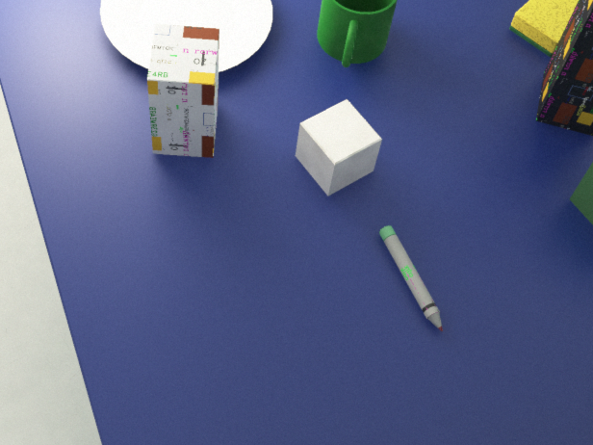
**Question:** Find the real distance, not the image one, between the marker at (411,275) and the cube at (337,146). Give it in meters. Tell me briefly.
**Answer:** Roughly 0.151 metres in a straight line.

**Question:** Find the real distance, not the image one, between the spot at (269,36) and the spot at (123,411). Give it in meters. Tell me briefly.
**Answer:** Roughly 0.484 metres in a straight line.

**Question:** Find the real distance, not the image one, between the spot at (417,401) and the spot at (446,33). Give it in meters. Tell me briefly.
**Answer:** Roughly 0.475 metres in a straight line.

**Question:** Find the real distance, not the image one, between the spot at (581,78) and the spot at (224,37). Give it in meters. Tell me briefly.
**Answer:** Roughly 0.406 metres in a straight line.

